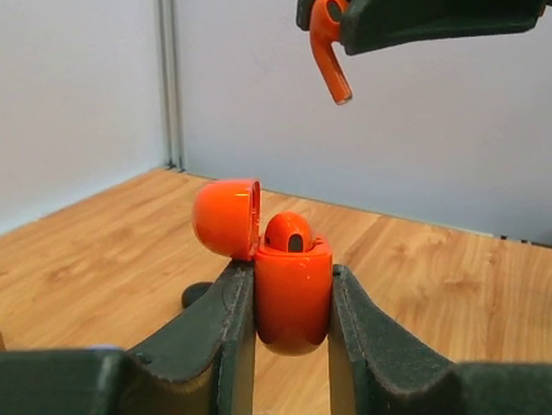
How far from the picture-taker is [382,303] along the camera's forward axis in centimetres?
55.5

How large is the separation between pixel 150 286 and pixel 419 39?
0.495m

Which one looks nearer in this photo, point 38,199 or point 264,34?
point 38,199

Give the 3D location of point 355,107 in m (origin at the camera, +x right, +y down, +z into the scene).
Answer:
(0.136, -0.170, 0.840)

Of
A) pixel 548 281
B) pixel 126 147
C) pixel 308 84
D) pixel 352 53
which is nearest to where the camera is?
pixel 352 53

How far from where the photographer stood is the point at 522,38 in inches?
27.19

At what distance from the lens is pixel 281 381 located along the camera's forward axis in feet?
1.451

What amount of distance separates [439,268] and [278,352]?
1.800 ft

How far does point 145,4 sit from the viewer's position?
0.899 m

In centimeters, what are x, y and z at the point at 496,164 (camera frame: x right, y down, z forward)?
(34.9, -6.8, 76.6)

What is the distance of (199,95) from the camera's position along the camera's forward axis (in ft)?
3.208

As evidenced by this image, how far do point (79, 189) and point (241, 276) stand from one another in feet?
2.614

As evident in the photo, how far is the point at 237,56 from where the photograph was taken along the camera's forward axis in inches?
35.81

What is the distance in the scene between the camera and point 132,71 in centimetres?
90.7

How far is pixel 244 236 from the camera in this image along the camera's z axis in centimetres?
12.0

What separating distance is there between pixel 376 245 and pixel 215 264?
0.224 meters

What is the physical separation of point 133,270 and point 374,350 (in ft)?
1.874

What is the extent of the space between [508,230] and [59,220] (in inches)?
27.69

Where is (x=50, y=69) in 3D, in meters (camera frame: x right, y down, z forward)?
(-0.338, -0.207, 0.753)

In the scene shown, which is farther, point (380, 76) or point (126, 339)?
point (380, 76)

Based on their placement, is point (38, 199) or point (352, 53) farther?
point (38, 199)

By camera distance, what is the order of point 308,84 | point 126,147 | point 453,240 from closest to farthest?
point 453,240
point 308,84
point 126,147

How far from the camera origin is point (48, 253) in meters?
0.654
